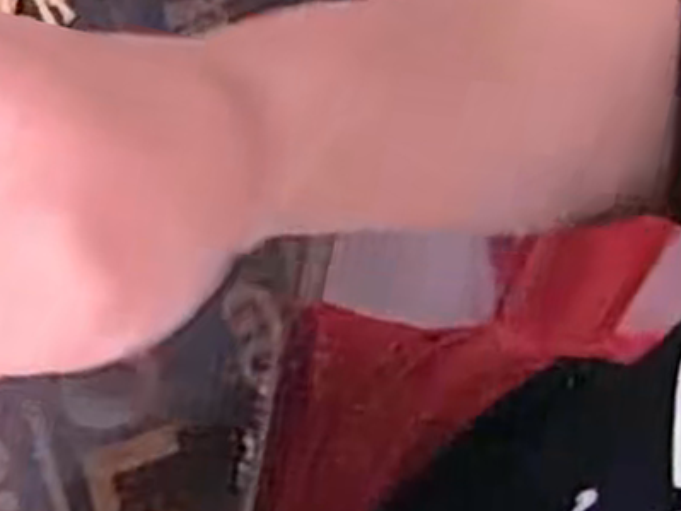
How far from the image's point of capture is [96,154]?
196 mm

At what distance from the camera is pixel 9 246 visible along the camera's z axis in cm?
18.4

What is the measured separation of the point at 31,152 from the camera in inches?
7.49

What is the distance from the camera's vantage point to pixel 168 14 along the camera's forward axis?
42.3 centimetres
